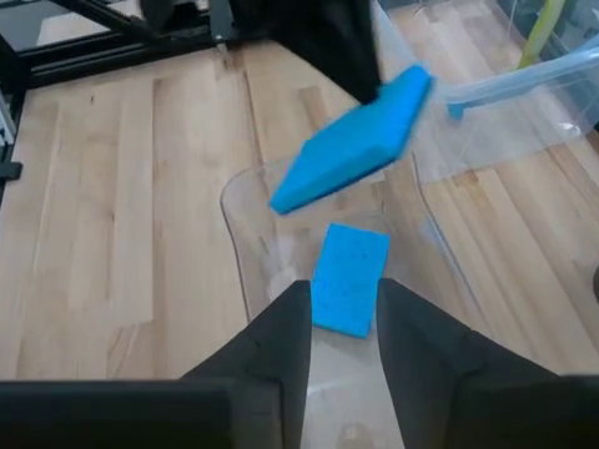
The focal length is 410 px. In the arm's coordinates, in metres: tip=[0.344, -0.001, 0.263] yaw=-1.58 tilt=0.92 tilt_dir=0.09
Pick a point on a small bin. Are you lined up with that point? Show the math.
Small bin: at (351, 418)
Going straight down, the gripper lands at: (358, 417)
Offset right in the picture: about -0.006 m
Offset up in the picture: about -0.001 m
Picture right, in the arm's axes = (cos(yaw), sin(yaw)) = (cos(-1.58), sin(-1.58)) = (-0.009, -1.000)
Picture up, in the arm's axes = (-sin(yaw), cos(yaw)) = (1.000, -0.009)
Move = offset right * picture right + offset up * picture up = -0.006 * (-0.009, -1.000) + (-0.001) * (1.000, -0.009) = (-0.001, 0.006) m
Target = tip + move = (0.344, -0.001) + (-0.001, 0.006) = (0.343, 0.005) m
Length of the move = sqrt((-0.001)^2 + 0.006^2) = 0.006 m
Lined up (within 0.02 m)? 0.006 < 0.02, so yes
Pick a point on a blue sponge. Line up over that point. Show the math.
Blue sponge: at (351, 263)
Going straight down, the gripper lands at: (358, 417)
Offset right in the picture: about 0.001 m
Offset up in the picture: about 0.134 m
Picture right, in the arm's axes = (cos(yaw), sin(yaw)) = (cos(-1.58), sin(-1.58)) = (-0.009, -1.000)
Picture up, in the arm's axes = (-sin(yaw), cos(yaw)) = (1.000, -0.009)
Move = offset right * picture right + offset up * picture up = 0.001 * (-0.009, -1.000) + 0.134 * (1.000, -0.009) = (0.134, -0.002) m
Target = tip + move = (0.344, -0.001) + (0.134, -0.002) = (0.478, -0.003) m
Length of the move = sqrt(0.134^2 + (-0.002)^2) = 0.134 m
Lined up before the move (within 0.02 m)? 0.134 >= 0.02, so no
